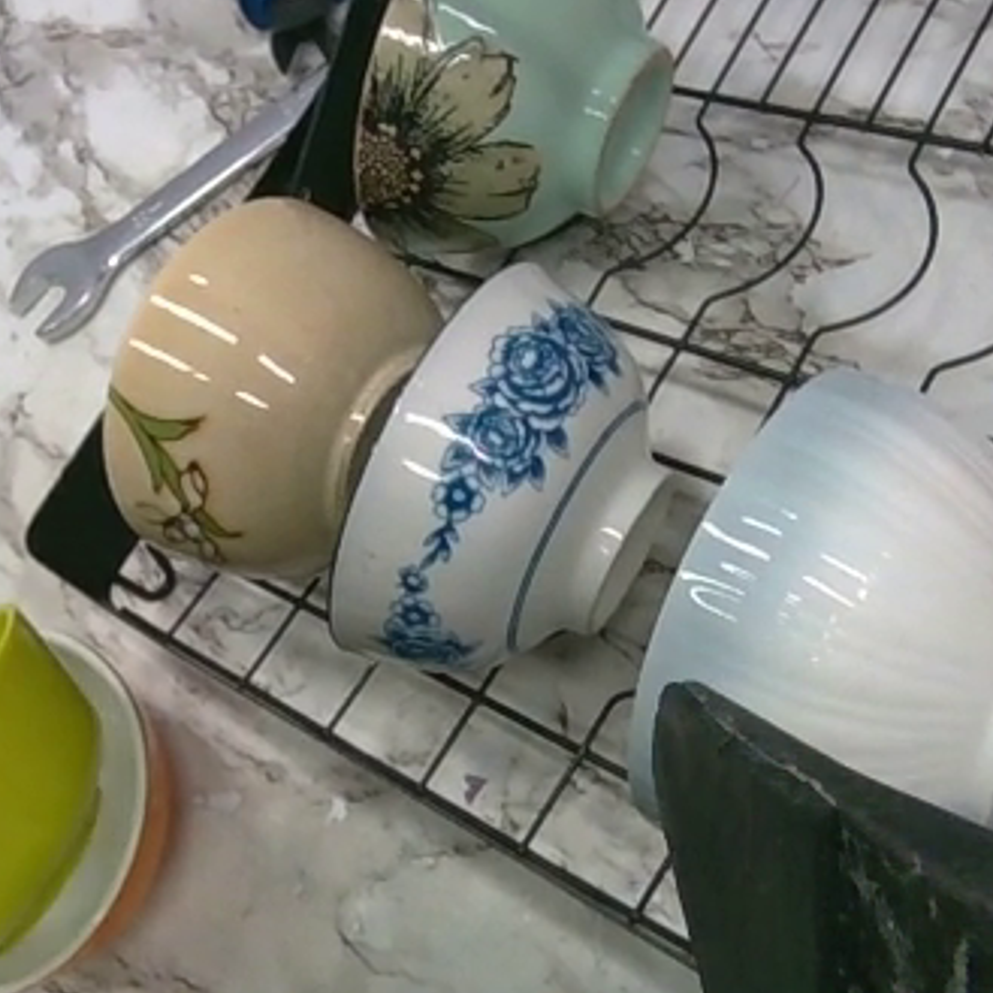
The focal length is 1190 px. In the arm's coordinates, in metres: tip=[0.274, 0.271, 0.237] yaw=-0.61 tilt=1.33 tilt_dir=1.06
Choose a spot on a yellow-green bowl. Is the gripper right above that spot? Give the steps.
Yellow-green bowl: at (25, 813)
Going straight down, the gripper lands at: (628, 936)
Offset right in the image ≈ -0.133 m
Offset up in the image ≈ 0.026 m
Image right, in the arm's axes = (cos(yaw), sin(yaw)) = (cos(-0.61), sin(-0.61)) = (0.820, -0.573)
Image up, in the arm's axes = (-sin(yaw), cos(yaw)) = (0.573, 0.820)
Move = offset right × image right + offset up × image up = -0.133 × (0.820, -0.573) + 0.026 × (0.573, 0.820) = (-0.094, 0.098) m
Goal = tip + move = (0.274, 0.271) + (-0.094, 0.098) = (0.180, 0.369) m
Distance to move = √((-0.094)² + 0.098²) = 0.136 m
Lined up (within 0.02 m)? 0.136 ≥ 0.02, so no
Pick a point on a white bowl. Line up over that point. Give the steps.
White bowl: at (870, 596)
Going straight down, the gripper lands at: (628, 936)
Offset right in the image ≈ 0.073 m
Offset up in the image ≈ 0.044 m
Image right, in the arm's axes = (cos(yaw), sin(yaw)) = (cos(-0.61), sin(-0.61)) = (0.820, -0.573)
Image up, in the arm's axes = (-sin(yaw), cos(yaw)) = (0.573, 0.820)
Move = offset right × image right + offset up × image up = 0.073 × (0.820, -0.573) + 0.044 × (0.573, 0.820) = (0.085, -0.006) m
Goal = tip + move = (0.274, 0.271) + (0.085, -0.006) = (0.359, 0.265) m
Distance to move = √(0.085² + (-0.006)²) = 0.085 m
Lined up before the move (within 0.02 m)? 0.085 ≥ 0.02, so no
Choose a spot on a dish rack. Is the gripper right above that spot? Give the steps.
Dish rack: at (979, 158)
Going straight down, the gripper lands at: (628, 936)
Offset right in the image ≈ 0.141 m
Offset up in the image ≈ 0.230 m
Image right, in the arm's axes = (cos(yaw), sin(yaw)) = (cos(-0.61), sin(-0.61)) = (0.820, -0.573)
Image up, in the arm's axes = (-sin(yaw), cos(yaw)) = (0.573, 0.820)
Move = offset right × image right + offset up × image up = 0.141 × (0.820, -0.573) + 0.230 × (0.573, 0.820) = (0.247, 0.108) m
Goal = tip + move = (0.274, 0.271) + (0.247, 0.108) = (0.521, 0.379) m
Distance to move = √(0.247² + 0.108²) = 0.270 m
Lined up (within 0.02 m)? 0.270 ≥ 0.02, so no
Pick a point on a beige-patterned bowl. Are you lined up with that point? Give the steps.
Beige-patterned bowl: at (273, 339)
Going straight down, the gripper lands at: (628, 936)
Offset right in the image ≈ -0.056 m
Offset up in the image ≈ 0.141 m
Image right, in the arm's axes = (cos(yaw), sin(yaw)) = (cos(-0.61), sin(-0.61)) = (0.820, -0.573)
Image up, in the arm's axes = (-sin(yaw), cos(yaw)) = (0.573, 0.820)
Move = offset right × image right + offset up × image up = -0.056 × (0.820, -0.573) + 0.141 × (0.573, 0.820) = (0.035, 0.148) m
Goal = tip + move = (0.274, 0.271) + (0.035, 0.148) = (0.309, 0.419) m
Distance to move = √(0.035² + 0.148²) = 0.152 m
Lined up (within 0.02 m)? 0.152 ≥ 0.02, so no
